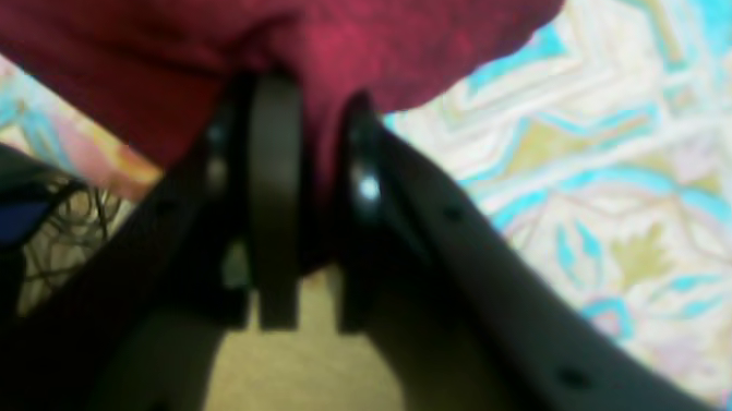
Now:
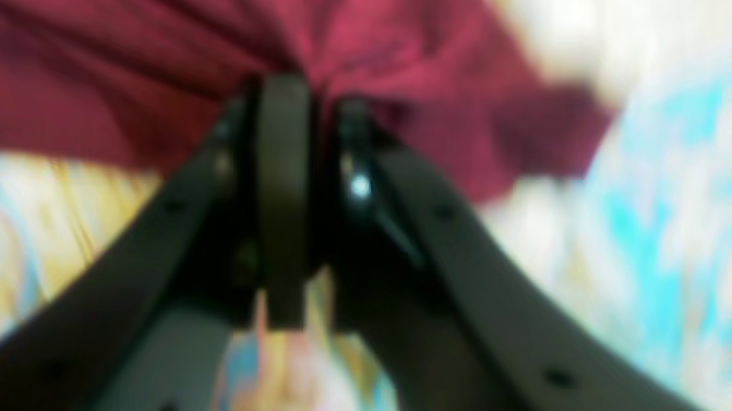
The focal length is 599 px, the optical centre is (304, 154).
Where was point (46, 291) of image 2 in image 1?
hidden
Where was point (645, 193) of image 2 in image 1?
out of view
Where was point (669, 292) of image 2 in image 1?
out of view
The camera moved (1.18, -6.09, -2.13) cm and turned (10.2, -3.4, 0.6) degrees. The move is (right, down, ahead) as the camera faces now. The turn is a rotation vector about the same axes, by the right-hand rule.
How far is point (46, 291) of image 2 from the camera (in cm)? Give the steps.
Same point in image 1: hidden, so can't triangulate
Depth ≈ 21.2 cm
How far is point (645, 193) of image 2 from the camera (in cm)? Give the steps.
Same point in image 1: out of view, so can't triangulate
Depth ≈ 17.4 cm
